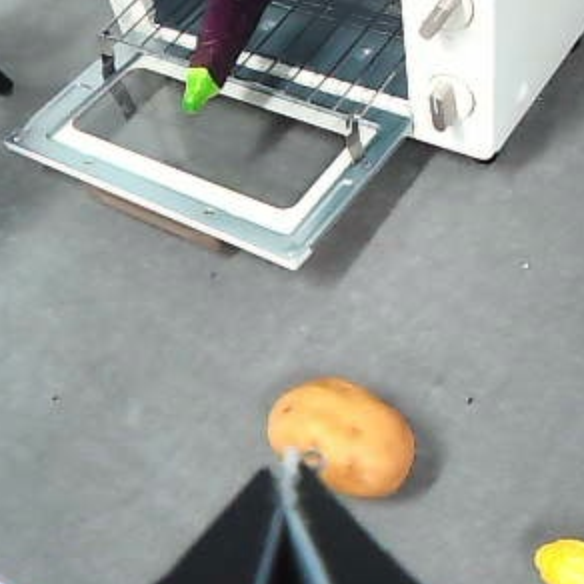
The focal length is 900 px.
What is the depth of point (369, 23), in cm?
76.2
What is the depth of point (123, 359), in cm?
63.4
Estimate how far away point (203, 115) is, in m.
0.771
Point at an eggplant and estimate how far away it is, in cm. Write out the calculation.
Location: (235, 17)
Endpoints: (204, 15), (250, 34)
Span in the image = √((250 - 204)² + (34 - 15)²) = 50 px
True span ≈ 3.7 cm
Distance from the camera = focal length × true span / span in the image = 900 × 3.7 / 50 = 66.6 cm
